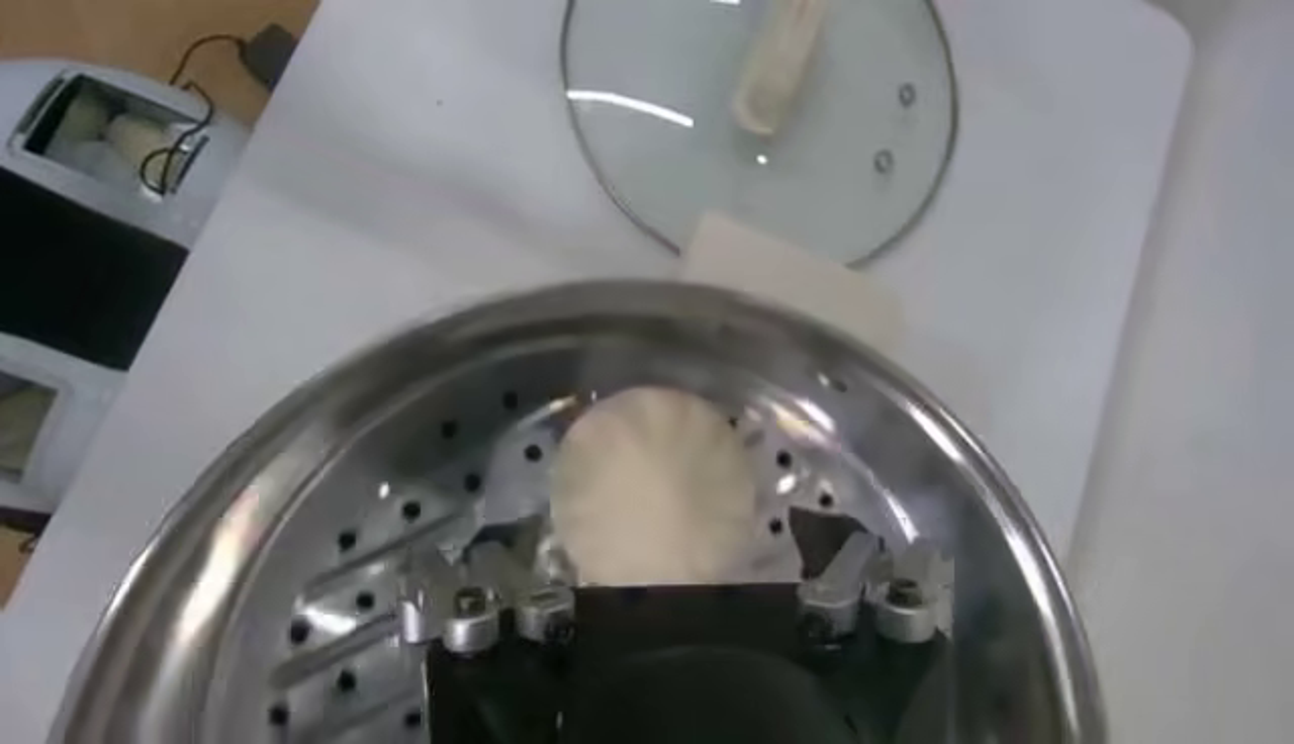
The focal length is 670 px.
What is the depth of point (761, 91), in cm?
39.6
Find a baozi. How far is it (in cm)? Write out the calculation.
Position in the image: (645, 476)
Edge pixels: (551, 489), (753, 482)
Size in the image = √((753 − 551)² + (489 − 482)²) = 202 px
Actual size ≈ 7.2 cm
Distance = focal length × actual size / size in the image = 670 × 7.2 / 202 = 23.9 cm
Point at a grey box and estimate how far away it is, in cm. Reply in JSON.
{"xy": [91, 195], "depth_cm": 79.6}
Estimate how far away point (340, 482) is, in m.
0.233
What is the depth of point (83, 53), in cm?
107.9
